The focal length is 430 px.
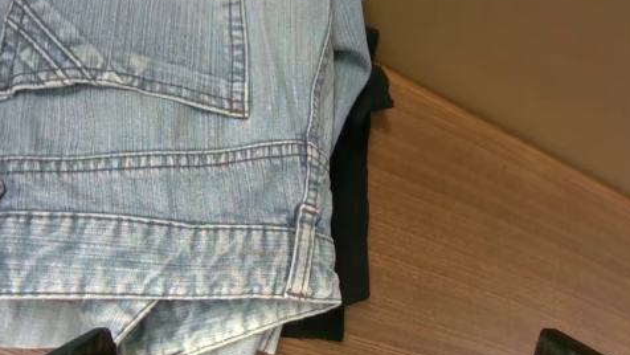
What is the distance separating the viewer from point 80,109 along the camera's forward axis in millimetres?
225

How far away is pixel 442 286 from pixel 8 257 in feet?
0.97

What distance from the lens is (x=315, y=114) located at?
26.5 cm

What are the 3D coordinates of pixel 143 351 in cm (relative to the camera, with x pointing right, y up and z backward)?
(-9.3, -9.5, -23.1)

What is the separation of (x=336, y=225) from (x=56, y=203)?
0.18 m

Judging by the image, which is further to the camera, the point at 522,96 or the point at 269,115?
the point at 522,96

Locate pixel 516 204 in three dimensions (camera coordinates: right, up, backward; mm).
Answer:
(196, -26, -408)

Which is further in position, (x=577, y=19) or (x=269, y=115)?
(x=577, y=19)

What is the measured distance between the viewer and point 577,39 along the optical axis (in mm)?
315

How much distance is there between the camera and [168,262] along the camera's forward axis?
8.43 inches

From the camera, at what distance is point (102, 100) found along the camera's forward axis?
22.7cm

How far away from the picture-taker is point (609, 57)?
320 mm

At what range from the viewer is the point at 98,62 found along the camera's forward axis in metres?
0.23

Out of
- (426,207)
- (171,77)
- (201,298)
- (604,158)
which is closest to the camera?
(201,298)

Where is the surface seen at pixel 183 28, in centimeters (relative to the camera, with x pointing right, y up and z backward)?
(-7.5, 8.5, -25.3)

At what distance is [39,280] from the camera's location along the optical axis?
19.3 centimetres

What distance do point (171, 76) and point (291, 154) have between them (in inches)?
3.08

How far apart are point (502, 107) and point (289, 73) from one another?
0.24 metres

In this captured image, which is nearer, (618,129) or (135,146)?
(135,146)

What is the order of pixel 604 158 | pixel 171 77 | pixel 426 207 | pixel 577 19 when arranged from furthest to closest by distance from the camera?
pixel 604 158 > pixel 426 207 > pixel 577 19 > pixel 171 77

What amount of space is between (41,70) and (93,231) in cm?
9.1

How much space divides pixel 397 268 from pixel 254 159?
0.17 metres

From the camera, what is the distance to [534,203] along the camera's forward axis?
1.364 ft
